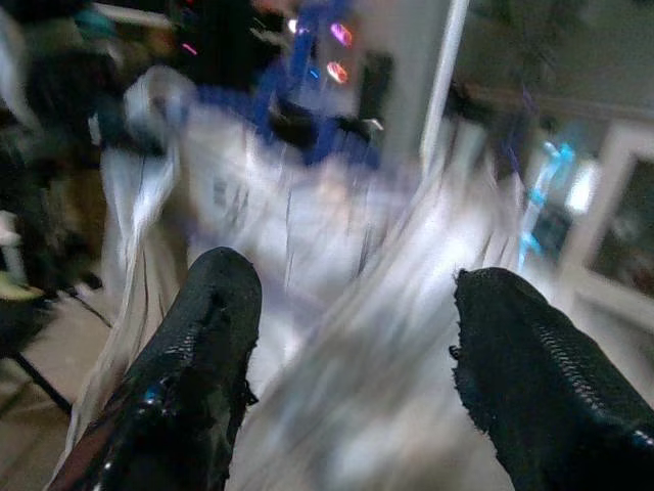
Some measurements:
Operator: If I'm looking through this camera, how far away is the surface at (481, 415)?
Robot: Approx. 8.3 cm
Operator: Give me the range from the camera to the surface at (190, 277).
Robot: Approx. 8.0 cm
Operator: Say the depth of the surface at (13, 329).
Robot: Approx. 86.4 cm
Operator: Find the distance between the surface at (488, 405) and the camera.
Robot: Approx. 8.2 cm
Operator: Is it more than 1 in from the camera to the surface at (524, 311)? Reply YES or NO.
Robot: YES
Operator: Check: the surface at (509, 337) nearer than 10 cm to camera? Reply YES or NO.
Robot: YES
